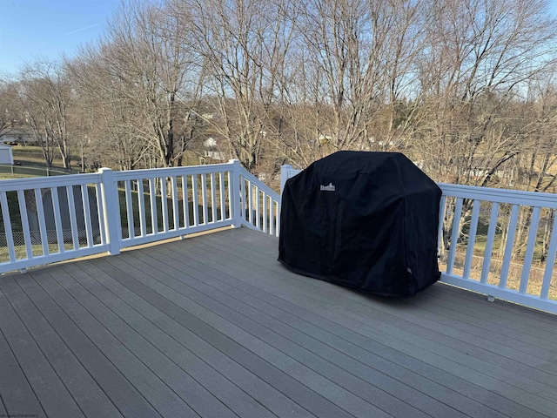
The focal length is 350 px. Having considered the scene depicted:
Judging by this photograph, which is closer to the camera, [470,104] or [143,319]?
[143,319]

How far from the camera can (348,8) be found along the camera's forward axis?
30.5 ft

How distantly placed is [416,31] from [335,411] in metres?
10.0

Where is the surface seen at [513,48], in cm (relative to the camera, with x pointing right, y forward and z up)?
(635, 957, 434)

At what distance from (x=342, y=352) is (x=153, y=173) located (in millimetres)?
2595

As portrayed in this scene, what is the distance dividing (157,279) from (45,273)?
3.21ft

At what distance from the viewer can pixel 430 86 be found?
32.3 feet

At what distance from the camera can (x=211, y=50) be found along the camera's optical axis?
36.9ft

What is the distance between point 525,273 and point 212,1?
10966mm

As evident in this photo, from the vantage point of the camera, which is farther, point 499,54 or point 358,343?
point 499,54

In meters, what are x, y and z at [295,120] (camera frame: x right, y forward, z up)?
(0.54, 11.22, 2.80)

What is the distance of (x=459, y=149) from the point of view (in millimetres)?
10477

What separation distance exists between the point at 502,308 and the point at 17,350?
10.0 feet

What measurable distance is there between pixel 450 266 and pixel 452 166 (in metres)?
8.99

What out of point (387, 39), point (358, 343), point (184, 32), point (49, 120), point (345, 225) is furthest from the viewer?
point (49, 120)

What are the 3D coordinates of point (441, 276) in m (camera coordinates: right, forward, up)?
(1.32, 2.87, -0.55)

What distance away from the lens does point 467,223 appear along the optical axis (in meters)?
12.3

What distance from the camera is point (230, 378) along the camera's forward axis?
1728mm

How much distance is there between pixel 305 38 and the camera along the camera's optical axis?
9.90 meters

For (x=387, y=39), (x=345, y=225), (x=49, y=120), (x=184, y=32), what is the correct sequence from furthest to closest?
1. (x=49, y=120)
2. (x=184, y=32)
3. (x=387, y=39)
4. (x=345, y=225)

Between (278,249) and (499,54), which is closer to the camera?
(278,249)

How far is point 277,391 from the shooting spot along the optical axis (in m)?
1.64

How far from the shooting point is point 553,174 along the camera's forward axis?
35.7 ft
